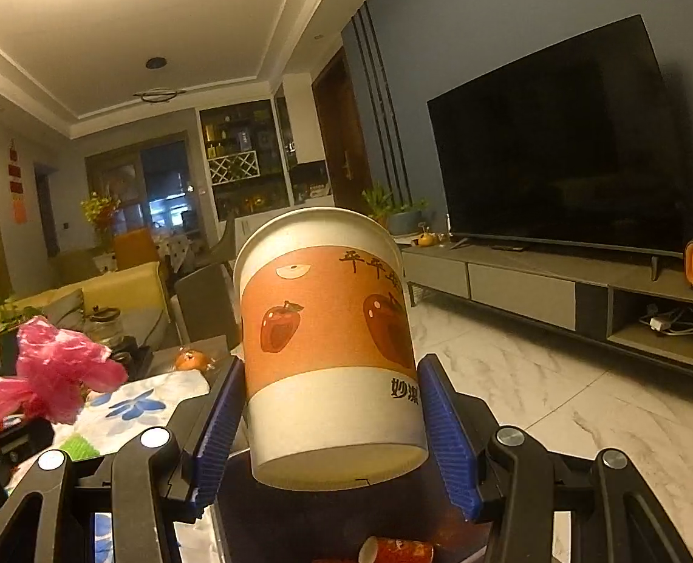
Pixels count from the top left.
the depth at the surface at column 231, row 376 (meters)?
0.103 meters
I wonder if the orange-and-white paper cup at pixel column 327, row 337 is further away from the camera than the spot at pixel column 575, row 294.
no
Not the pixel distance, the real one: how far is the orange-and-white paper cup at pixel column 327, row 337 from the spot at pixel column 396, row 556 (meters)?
0.420 meters
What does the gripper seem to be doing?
It seems to be picking up or moving a paper cup.
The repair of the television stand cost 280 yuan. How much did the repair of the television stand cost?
280 yuan
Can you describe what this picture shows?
A gripper holds up a paper cup in a living room with a large television, a long TV stand, a sofa area and a marble-patterned floor.
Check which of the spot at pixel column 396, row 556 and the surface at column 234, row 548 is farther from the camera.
the spot at pixel column 396, row 556
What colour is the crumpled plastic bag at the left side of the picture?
Bright pink
